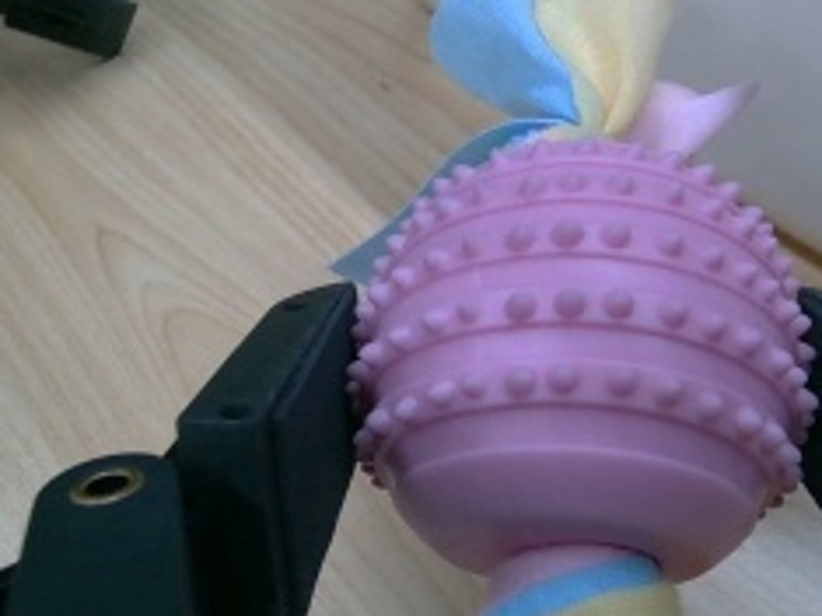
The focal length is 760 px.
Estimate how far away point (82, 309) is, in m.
0.227
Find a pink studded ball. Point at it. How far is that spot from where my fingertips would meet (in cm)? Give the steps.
Where the fingertips would meet: pixel (573, 359), depth ≈ 11.2 cm
Pink studded ball: pixel (578, 376), depth ≈ 7.4 cm
Forward = object depth − fingertip depth = 7.4 − 11.2 = -3.8 cm
Right of the fingertips ≈ -0.2 cm
Down from the fingertips ≈ -0.1 cm
Total distance = √(forward² + right² + down²) = √((-3.8)² + (-0.2)² + (-0.1)²) = 3.8 cm
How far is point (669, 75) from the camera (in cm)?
20.8
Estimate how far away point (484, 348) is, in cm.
7.8
